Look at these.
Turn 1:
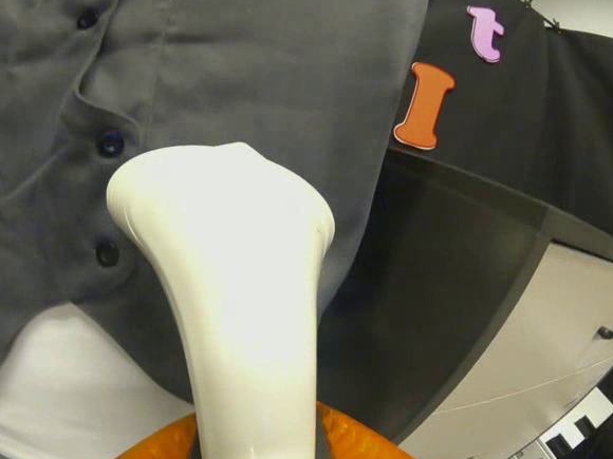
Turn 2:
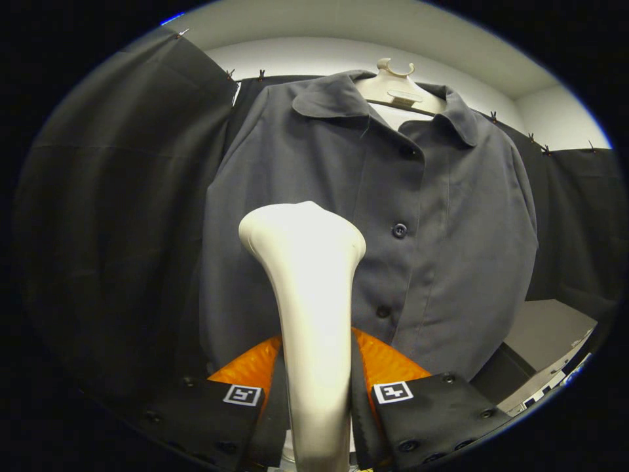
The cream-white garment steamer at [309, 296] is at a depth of 10.7 cm.
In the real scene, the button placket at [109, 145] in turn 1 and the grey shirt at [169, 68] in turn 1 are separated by 6.6 cm, point to point.
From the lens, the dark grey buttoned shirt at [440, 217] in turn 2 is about 21.2 cm away.
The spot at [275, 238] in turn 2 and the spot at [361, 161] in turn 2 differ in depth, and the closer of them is the spot at [275, 238] in turn 2.
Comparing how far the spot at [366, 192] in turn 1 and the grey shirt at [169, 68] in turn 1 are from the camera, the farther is the spot at [366, 192] in turn 1.
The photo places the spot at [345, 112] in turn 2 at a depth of 21.0 cm.
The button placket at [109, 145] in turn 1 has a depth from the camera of 17.6 cm.
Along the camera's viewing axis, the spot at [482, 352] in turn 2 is 19.0 cm out.
